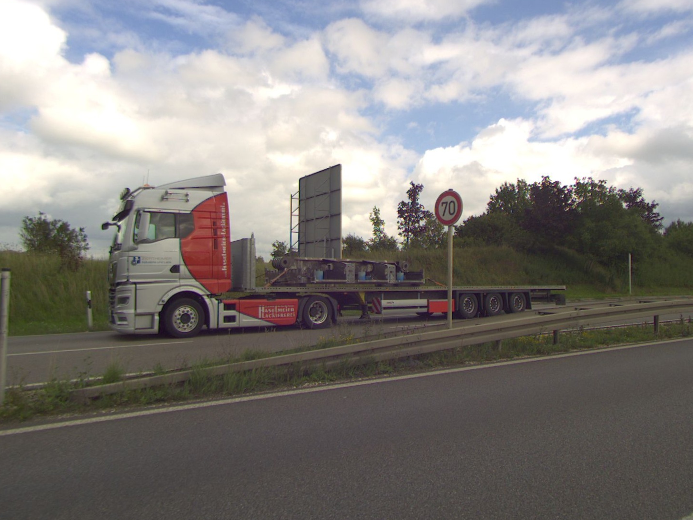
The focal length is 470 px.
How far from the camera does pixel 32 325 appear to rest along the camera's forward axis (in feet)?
46.6

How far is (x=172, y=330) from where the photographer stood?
1196 cm

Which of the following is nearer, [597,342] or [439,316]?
[597,342]

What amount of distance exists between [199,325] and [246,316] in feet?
3.96

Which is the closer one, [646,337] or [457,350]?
[457,350]

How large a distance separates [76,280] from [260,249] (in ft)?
30.4

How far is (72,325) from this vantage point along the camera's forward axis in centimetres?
1309

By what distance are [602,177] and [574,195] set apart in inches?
106

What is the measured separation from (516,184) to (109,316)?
4855 centimetres

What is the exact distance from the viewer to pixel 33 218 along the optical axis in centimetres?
2230

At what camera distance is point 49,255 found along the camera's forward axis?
19.0 metres

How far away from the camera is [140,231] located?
12.8 metres

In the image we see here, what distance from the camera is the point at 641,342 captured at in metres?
9.31

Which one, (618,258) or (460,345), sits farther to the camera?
(618,258)

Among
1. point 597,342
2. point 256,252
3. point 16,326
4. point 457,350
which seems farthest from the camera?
point 16,326

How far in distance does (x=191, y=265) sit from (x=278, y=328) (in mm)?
2710

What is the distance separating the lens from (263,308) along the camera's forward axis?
12234mm

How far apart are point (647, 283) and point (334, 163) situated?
133 feet

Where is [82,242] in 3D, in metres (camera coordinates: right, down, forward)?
(-14.02, -0.89, 24.85)

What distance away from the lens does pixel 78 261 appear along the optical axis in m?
18.6

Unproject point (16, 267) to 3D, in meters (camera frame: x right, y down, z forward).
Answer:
(-11.97, 0.26, 16.90)

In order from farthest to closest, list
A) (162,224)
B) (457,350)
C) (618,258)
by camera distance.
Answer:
(618,258) > (162,224) > (457,350)

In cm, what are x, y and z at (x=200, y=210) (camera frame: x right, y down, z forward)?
(-357, -116, 1144)
